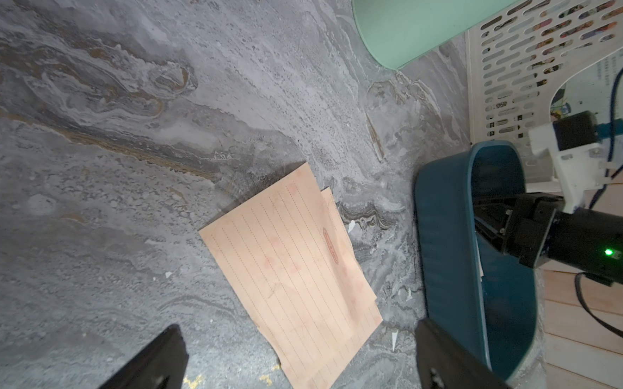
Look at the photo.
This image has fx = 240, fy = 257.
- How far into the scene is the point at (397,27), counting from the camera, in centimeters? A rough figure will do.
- 23 centimetres.
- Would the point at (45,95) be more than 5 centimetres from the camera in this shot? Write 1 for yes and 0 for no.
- 1
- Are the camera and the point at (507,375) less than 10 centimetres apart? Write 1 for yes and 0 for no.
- 0
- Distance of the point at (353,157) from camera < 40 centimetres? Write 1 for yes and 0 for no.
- 1
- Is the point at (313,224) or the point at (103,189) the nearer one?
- The point at (103,189).
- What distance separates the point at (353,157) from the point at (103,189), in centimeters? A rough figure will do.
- 20 centimetres.
